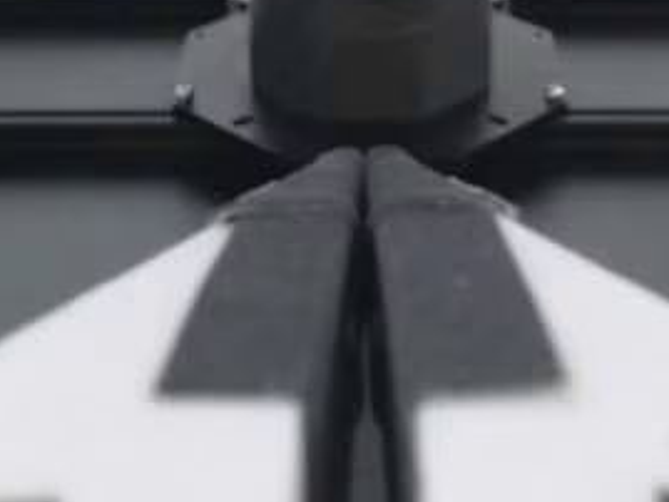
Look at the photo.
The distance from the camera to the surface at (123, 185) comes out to 0.761 m.
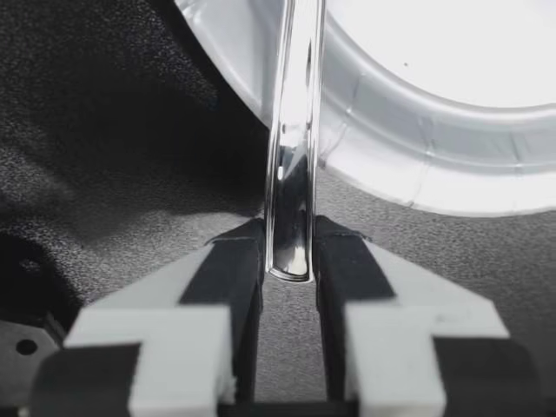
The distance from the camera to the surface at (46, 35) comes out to 0.139 m.
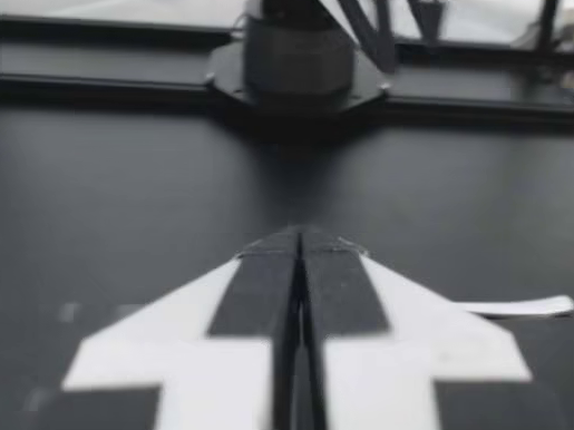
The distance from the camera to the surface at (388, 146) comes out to 0.704 m.
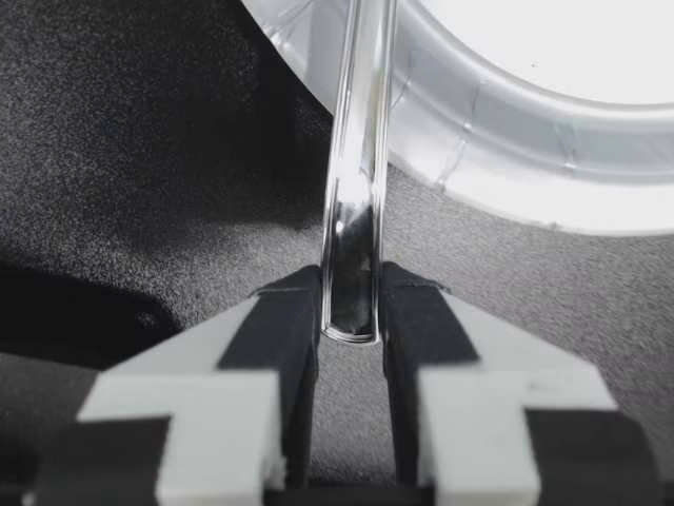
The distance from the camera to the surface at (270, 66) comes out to 0.168 m.
